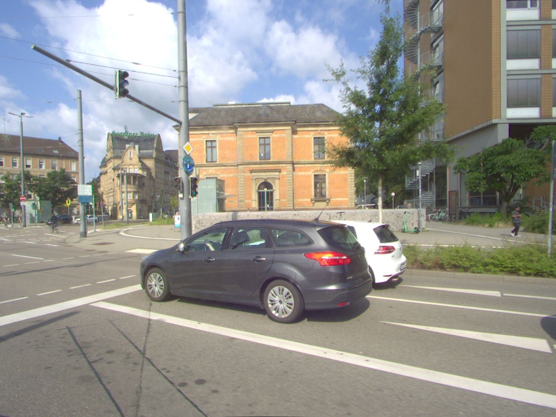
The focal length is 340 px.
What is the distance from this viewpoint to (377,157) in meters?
10.3

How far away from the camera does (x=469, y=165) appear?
1049 inches

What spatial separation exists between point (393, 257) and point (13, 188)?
84.3 m

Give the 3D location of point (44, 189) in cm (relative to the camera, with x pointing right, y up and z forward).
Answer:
(-5082, 399, 7218)

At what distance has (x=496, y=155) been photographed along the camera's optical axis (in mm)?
25753

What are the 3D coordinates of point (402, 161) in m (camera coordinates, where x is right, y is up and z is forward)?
(3.39, 1.25, 9.51)

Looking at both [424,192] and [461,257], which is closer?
[461,257]

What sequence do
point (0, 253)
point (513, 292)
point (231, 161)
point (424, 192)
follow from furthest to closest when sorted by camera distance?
point (231, 161)
point (424, 192)
point (0, 253)
point (513, 292)

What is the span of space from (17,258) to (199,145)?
27442 mm

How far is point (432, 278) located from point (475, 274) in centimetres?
96

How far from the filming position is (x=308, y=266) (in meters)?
4.79

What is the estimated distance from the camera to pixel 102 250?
1670 cm

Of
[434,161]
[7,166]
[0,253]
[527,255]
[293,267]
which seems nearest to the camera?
[293,267]

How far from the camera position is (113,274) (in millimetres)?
9329

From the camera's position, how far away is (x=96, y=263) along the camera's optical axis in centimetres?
1162

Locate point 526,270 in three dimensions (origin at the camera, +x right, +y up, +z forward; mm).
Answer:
(5840, -1394, 8252)

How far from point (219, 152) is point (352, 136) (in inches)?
1213

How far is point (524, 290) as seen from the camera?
721cm

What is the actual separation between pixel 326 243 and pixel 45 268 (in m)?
9.85

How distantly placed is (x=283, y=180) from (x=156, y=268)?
32.4 m

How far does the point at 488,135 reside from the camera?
28.2m

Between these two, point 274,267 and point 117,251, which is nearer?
point 274,267

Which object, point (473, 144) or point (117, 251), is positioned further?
point (473, 144)
